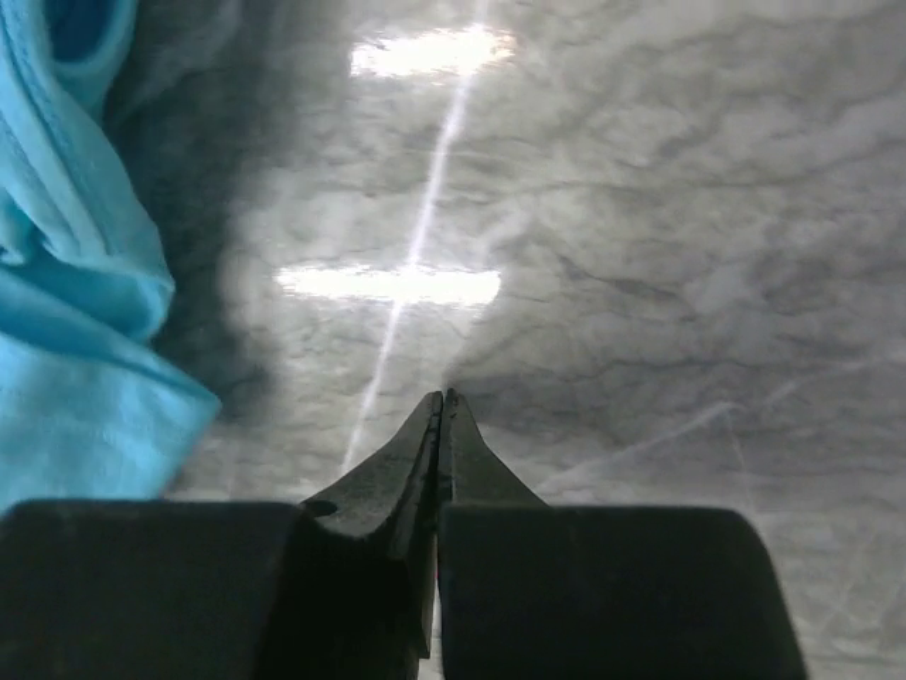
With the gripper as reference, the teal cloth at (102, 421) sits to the left.
